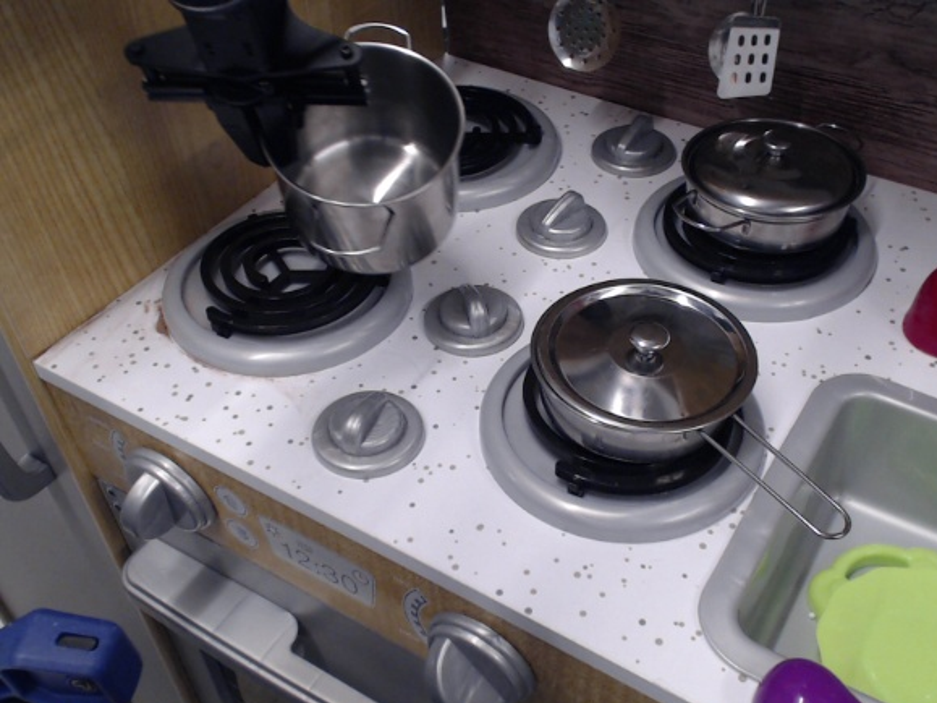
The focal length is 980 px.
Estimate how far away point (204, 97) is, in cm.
43.9
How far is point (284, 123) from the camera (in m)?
0.45
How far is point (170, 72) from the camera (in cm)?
44.9
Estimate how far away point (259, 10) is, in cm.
40.8
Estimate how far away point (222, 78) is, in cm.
43.9
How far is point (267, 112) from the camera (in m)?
0.45
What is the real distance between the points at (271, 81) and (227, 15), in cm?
5.5
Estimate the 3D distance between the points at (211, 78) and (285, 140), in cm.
4.3
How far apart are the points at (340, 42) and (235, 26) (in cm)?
4.8
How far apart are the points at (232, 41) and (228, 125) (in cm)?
5.4
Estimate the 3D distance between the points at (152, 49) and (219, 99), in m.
0.03
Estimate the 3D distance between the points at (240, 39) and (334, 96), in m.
0.05
